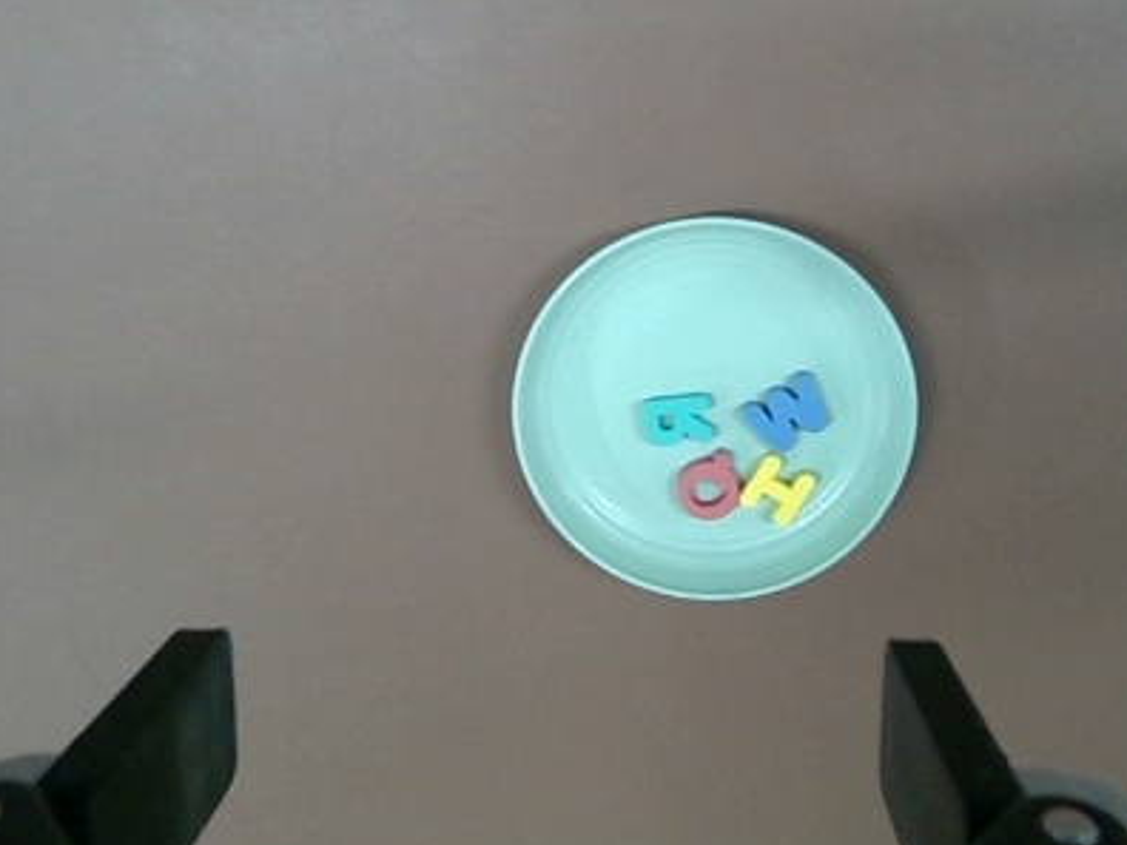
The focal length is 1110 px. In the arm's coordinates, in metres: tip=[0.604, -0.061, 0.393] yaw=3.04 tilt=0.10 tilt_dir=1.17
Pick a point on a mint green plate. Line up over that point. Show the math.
Mint green plate: at (712, 405)
Where the gripper would land: (632, 258)
Offset right in the picture ≈ 0.039 m
Offset up in the picture ≈ -0.078 m
Picture right, in the arm's axes = (cos(yaw), sin(yaw)) = (cos(3.04), sin(3.04)) = (-0.995, 0.101)
Picture up, in the arm's axes = (-sin(yaw), cos(yaw)) = (-0.101, -0.995)
Move = offset right × picture right + offset up × picture up = 0.039 × (-0.995, 0.101) + (-0.078) × (-0.101, -0.995) = (-0.031, 0.082) m
Goal = tip + move = (0.604, -0.061) + (-0.031, 0.082) = (0.573, 0.021) m
Length of the move = √((-0.031)² + 0.082²) = 0.088 m
Lined up already (within 0.02 m)? 0.088 ≥ 0.02, so no
